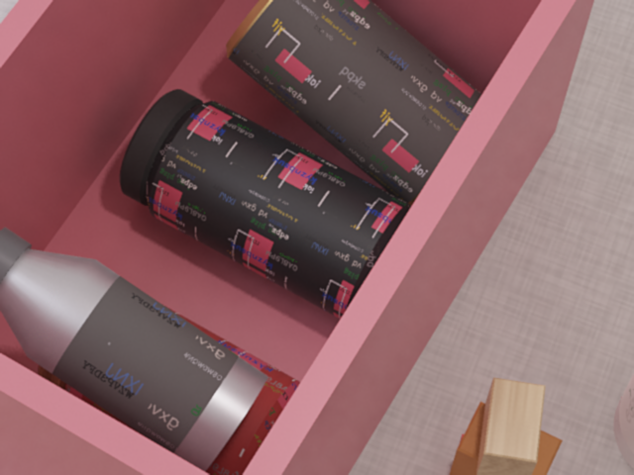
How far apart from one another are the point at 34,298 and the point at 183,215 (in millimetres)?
128

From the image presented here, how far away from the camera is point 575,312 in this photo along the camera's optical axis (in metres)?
0.834

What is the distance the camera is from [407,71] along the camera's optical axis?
799mm

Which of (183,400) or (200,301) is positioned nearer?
(183,400)

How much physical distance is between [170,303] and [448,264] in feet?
0.499

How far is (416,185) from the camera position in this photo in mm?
807

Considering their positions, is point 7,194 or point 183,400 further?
point 7,194

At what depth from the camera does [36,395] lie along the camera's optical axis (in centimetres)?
63.3

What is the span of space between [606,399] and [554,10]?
0.683 feet

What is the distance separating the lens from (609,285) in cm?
84.0

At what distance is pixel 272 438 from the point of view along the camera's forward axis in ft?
2.057

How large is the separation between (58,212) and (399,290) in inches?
9.32

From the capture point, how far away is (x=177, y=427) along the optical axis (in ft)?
2.264

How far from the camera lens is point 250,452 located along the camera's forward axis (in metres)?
0.737

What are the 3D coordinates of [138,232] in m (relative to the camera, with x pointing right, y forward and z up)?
(-0.090, 0.846, 0.003)

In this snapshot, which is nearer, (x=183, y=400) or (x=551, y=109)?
(x=183, y=400)

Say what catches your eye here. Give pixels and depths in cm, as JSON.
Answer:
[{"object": "block", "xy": [511, 427], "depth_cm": 69.4}, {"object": "can", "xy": [358, 84], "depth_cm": 79.5}]

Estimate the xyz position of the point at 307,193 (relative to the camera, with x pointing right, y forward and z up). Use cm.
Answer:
(-0.4, 78.5, 2.0)
